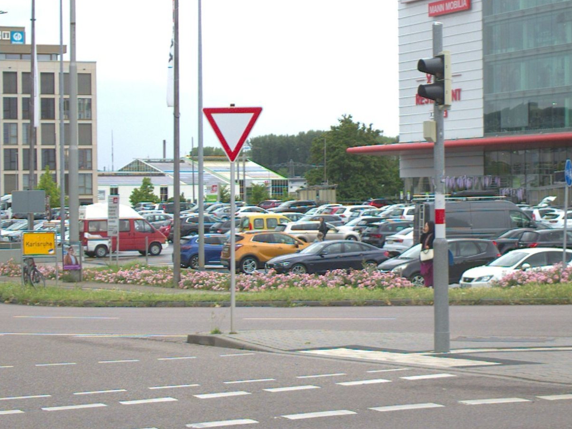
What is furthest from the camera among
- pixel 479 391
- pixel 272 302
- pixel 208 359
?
pixel 272 302

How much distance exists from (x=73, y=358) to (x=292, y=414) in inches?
307

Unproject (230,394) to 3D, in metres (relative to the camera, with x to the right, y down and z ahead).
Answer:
(-0.49, 1.56, 14.24)

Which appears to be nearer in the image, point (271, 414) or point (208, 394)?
point (271, 414)

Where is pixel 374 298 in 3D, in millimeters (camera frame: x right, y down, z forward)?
(1790, 1682, 33150)

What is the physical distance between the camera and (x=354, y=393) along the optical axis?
1392 cm

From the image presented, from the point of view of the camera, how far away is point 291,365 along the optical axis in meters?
17.6

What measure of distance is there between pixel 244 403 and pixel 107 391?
2.12 meters

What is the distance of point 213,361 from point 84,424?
5950 millimetres

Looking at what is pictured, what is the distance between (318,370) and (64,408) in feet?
11.5

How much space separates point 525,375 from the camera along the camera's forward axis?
14.9 meters

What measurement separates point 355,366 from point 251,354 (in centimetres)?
276

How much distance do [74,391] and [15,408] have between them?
1.33m

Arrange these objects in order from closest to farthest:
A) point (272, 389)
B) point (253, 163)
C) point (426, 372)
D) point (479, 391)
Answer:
1. point (479, 391)
2. point (272, 389)
3. point (426, 372)
4. point (253, 163)

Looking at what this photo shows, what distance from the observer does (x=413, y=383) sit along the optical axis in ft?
47.7

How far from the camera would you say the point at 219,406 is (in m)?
13.4

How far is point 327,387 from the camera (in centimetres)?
1476

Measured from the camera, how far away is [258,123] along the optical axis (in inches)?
849

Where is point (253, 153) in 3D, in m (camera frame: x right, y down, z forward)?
(-0.43, -0.80, 21.57)

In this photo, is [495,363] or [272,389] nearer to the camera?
[272,389]

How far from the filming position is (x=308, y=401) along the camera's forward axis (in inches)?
534

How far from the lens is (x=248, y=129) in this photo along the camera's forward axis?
70.9ft

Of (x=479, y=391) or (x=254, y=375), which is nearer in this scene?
(x=479, y=391)
